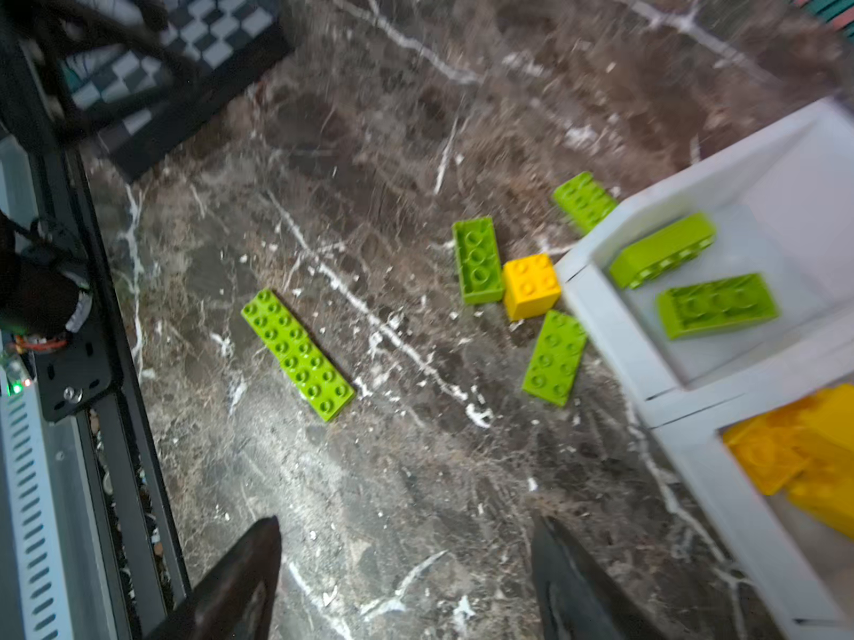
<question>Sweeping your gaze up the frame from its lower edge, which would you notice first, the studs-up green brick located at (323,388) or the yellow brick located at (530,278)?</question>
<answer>the studs-up green brick</answer>
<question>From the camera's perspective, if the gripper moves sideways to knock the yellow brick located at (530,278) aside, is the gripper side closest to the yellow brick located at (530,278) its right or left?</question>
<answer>right</answer>
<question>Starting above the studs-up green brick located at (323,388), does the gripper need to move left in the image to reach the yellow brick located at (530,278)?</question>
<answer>no</answer>
